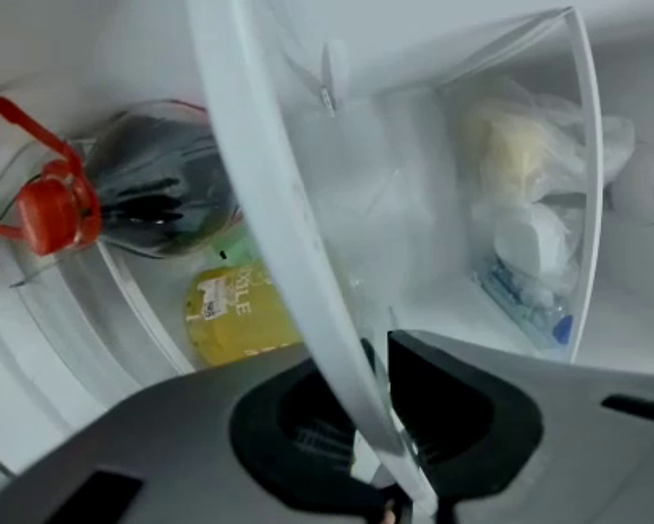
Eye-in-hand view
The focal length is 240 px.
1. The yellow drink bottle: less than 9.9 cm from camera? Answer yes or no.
no
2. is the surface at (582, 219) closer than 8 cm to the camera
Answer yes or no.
no
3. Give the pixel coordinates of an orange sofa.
not in view
